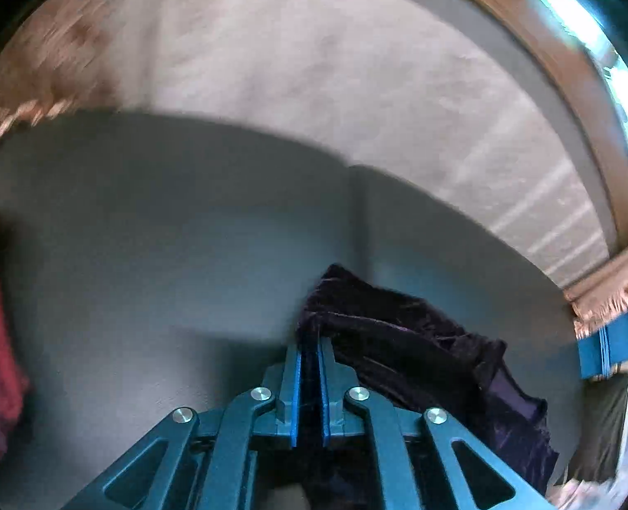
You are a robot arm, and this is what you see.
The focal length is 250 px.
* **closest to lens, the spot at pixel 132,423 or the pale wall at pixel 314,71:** the spot at pixel 132,423
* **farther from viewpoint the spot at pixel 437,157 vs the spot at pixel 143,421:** the spot at pixel 437,157
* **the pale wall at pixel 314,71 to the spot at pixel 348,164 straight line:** 7 inches
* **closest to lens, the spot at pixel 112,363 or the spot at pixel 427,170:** the spot at pixel 112,363
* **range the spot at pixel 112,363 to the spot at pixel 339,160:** 16 inches
